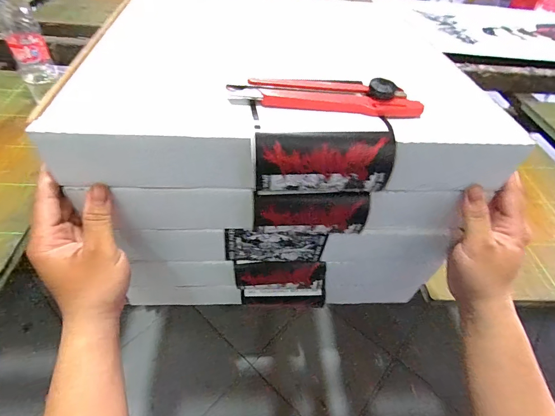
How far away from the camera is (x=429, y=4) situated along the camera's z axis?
67.88 inches

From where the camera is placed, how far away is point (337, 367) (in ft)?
4.33

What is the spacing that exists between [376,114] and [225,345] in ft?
4.08

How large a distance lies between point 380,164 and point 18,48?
771mm

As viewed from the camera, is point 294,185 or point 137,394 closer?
point 294,185

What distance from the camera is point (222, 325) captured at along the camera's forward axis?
52.01 inches

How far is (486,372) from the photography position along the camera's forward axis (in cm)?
29.4

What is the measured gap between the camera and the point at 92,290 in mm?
237

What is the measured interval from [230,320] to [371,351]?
1.881ft

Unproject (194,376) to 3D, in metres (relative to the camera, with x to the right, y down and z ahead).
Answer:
(-0.306, 0.622, 1.226)

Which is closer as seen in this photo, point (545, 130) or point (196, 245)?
point (196, 245)

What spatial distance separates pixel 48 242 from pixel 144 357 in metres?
1.13

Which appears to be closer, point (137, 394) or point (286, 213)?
point (286, 213)

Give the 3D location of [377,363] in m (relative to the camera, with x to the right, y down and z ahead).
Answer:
(0.387, 0.601, 1.283)

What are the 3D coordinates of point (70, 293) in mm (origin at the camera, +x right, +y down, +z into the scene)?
(-147, 60, 234)

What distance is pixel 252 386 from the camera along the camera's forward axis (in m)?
1.26

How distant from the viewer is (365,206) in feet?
0.93

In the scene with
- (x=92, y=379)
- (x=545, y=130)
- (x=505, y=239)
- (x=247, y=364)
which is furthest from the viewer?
(x=247, y=364)

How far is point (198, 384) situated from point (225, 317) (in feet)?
0.82

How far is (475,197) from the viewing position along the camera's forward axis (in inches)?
11.04

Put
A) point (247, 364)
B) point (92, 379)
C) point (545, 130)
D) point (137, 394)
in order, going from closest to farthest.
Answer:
point (92, 379)
point (545, 130)
point (137, 394)
point (247, 364)

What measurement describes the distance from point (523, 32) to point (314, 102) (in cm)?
179.9

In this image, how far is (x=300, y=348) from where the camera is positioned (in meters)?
1.35
